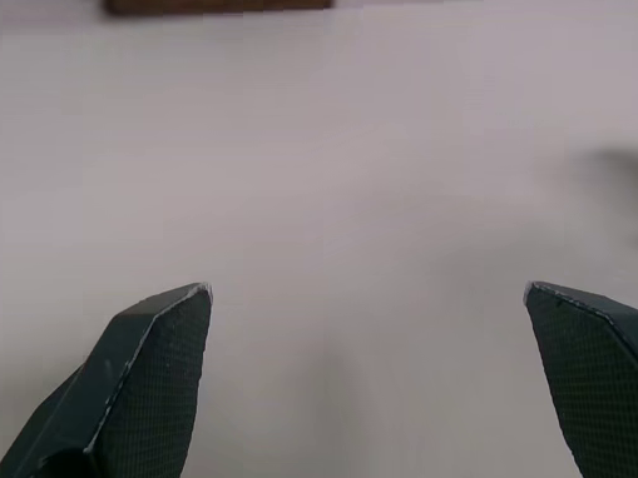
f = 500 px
camera-to-spot at pixel (548, 288) distance:
4 inches.
depth of the spot at pixel (552, 396):
4 inches.
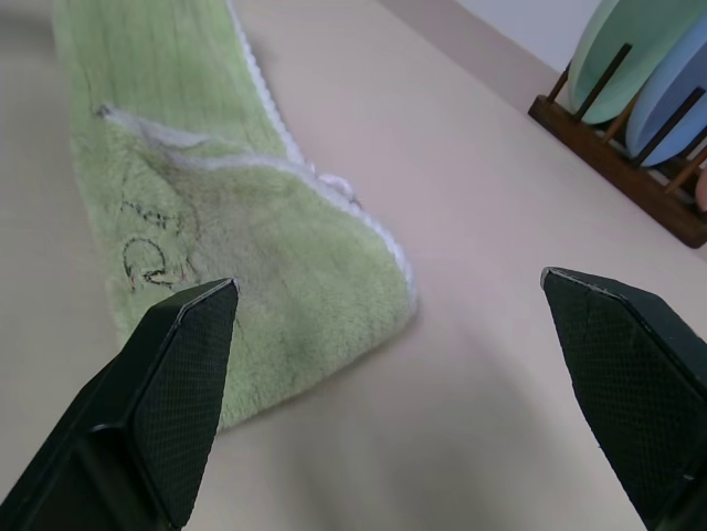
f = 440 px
camera-to-spot at pixel (312, 372) distance:
7 inches.
depth of the spot at pixel (212, 297):
3 inches.
